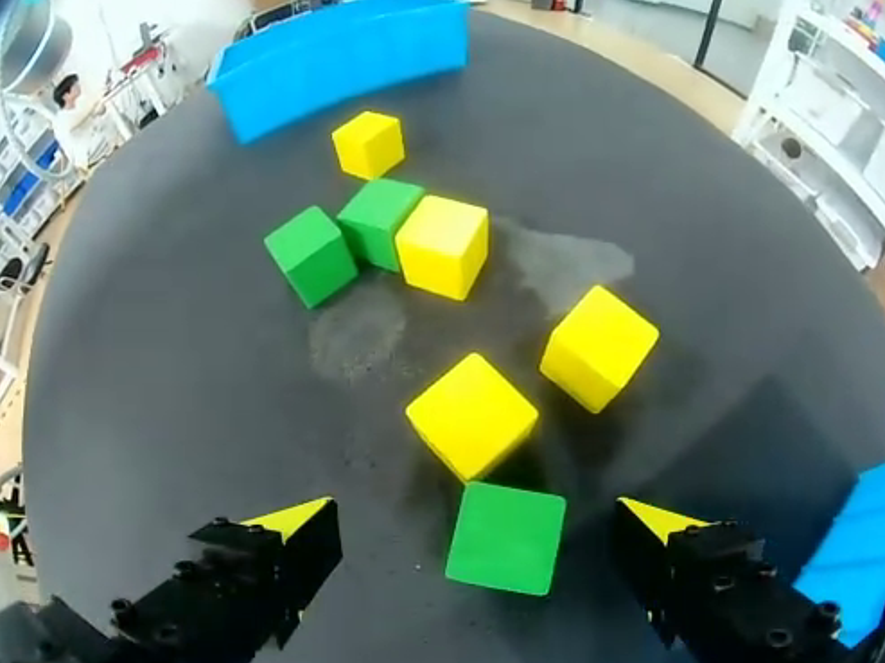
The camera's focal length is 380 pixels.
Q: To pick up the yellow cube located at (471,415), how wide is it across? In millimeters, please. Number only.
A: 31
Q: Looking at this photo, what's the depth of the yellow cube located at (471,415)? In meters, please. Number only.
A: 0.112
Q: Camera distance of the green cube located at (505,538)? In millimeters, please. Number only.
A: 96
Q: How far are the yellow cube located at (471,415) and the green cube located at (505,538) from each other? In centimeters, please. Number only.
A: 3.7
